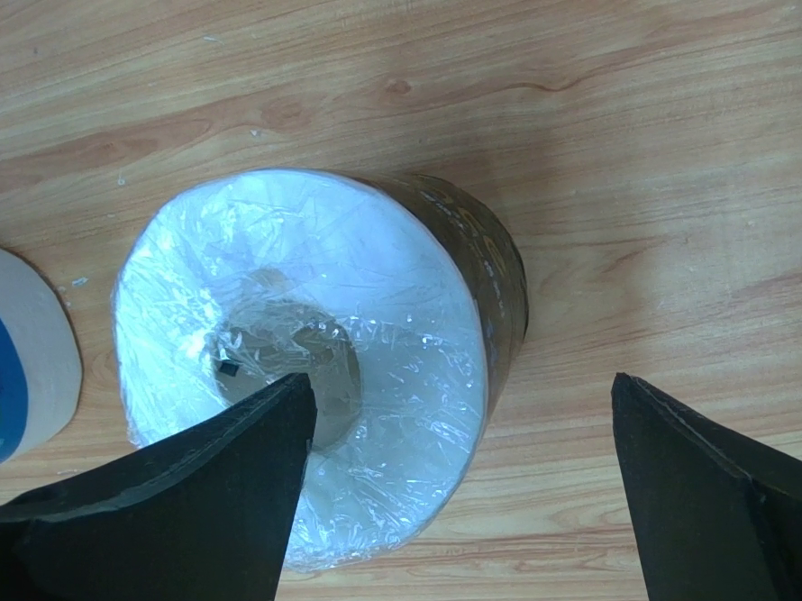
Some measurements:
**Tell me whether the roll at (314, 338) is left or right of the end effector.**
From what I can see, left.

